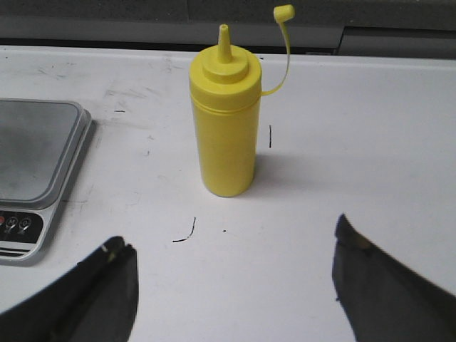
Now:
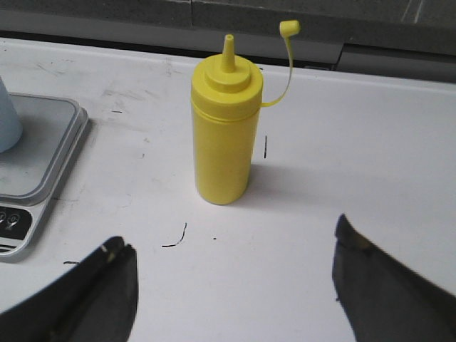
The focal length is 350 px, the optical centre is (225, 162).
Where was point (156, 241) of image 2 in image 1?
[166, 237]
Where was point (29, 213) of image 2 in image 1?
[40, 216]
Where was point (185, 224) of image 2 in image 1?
[194, 218]
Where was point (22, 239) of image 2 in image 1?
[35, 242]
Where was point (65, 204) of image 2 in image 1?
[74, 206]
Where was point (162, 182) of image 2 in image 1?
[169, 178]
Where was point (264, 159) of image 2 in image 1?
[269, 148]
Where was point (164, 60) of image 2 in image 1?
[163, 56]
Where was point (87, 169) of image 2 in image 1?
[94, 170]
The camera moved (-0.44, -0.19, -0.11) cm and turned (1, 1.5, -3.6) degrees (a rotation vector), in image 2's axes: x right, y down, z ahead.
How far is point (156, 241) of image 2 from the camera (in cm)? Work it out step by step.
Same point in image 1: (166, 237)
Lens distortion: small
With the camera's turn undone = (166, 237) rotated by (-1, -1.5, 3.6) degrees = (151, 240)
Parallax in x = 151 - 156 = -5 px, too small to triangulate
Estimated depth ≈ 37.5 cm
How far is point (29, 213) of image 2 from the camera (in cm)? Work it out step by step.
Same point in image 1: (40, 216)
Lens distortion: small
With the camera's turn undone = (40, 216) rotated by (-1, -1.5, 3.6) degrees = (24, 211)
Parallax in x = 24 - 29 = -5 px, too small to triangulate
Estimated depth ≈ 36.7 cm
